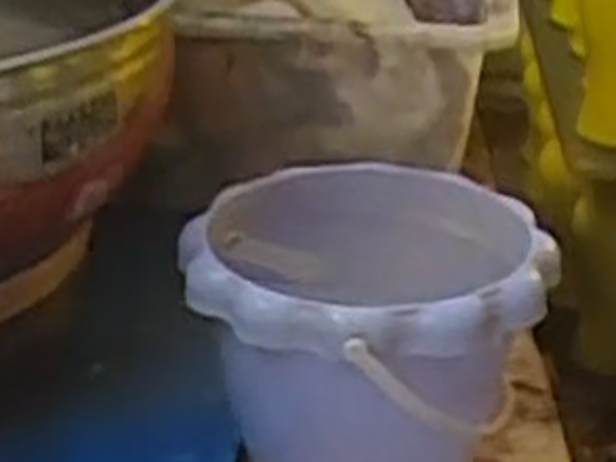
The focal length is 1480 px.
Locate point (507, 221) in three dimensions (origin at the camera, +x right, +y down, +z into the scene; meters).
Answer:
(0.094, -0.004, 0.696)

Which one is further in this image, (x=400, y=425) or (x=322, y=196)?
(x=322, y=196)

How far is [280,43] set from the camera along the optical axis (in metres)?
0.858

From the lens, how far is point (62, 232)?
64.1 centimetres

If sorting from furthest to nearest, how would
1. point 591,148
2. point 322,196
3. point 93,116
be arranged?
point 591,148
point 322,196
point 93,116

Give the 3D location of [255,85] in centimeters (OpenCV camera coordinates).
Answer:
(-3.1, -8.6, 88.0)

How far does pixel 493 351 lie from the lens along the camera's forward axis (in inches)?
23.38

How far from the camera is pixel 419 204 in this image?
0.695 metres

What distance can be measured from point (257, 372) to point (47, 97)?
13.7 cm

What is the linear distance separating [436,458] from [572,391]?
2.474 feet

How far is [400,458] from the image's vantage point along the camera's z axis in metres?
0.630

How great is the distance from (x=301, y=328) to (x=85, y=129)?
0.396 ft

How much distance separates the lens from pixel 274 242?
26.85 inches

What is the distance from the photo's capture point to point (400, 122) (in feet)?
2.882

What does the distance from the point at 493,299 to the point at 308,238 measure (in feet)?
0.423

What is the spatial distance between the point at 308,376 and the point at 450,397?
0.189 feet

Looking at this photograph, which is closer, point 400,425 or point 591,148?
point 400,425

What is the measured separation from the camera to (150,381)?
2.348 ft

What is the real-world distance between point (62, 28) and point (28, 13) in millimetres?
25

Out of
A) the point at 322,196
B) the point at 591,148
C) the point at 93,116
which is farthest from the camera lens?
the point at 591,148

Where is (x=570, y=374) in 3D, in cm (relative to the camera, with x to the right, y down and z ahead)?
(24.1, 13.2, 135.7)

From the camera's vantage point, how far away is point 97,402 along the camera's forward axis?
2.319 feet
